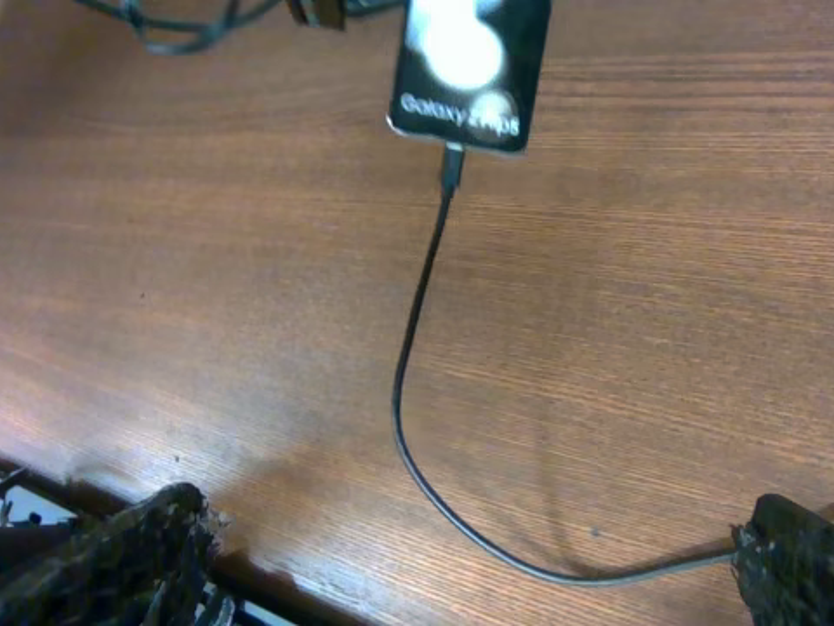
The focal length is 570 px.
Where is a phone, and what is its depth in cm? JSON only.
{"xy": [473, 40], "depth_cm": 26.8}
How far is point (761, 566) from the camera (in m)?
0.090
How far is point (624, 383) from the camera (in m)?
0.292
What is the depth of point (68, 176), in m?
0.571
